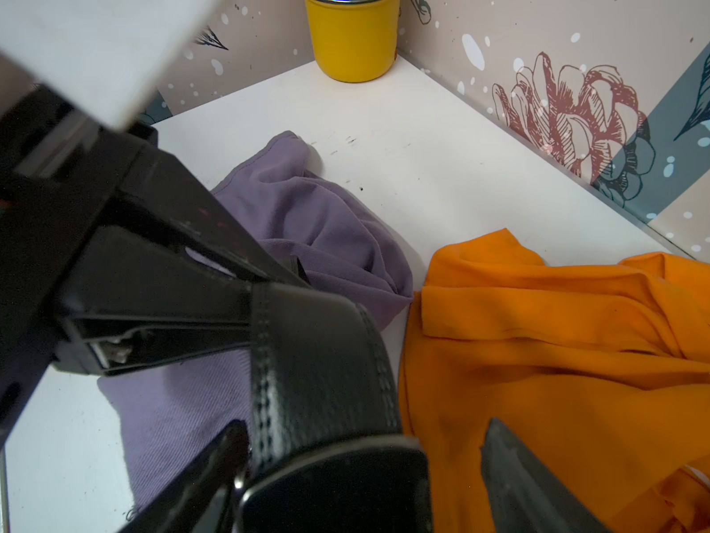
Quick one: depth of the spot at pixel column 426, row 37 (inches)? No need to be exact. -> The range from the camera to the spot at pixel column 426, row 37 is 23 in.
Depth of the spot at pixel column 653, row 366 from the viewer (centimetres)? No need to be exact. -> From where the picture was taken, the spot at pixel column 653, row 366 is about 24 cm away.
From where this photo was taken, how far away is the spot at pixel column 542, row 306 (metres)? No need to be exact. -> The spot at pixel column 542, row 306 is at a depth of 0.28 m.
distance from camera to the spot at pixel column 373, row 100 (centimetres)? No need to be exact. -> The range from the camera to the spot at pixel column 373, row 100 is 53 cm.
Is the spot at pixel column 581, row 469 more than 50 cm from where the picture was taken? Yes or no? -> no
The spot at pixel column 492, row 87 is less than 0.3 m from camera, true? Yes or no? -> no
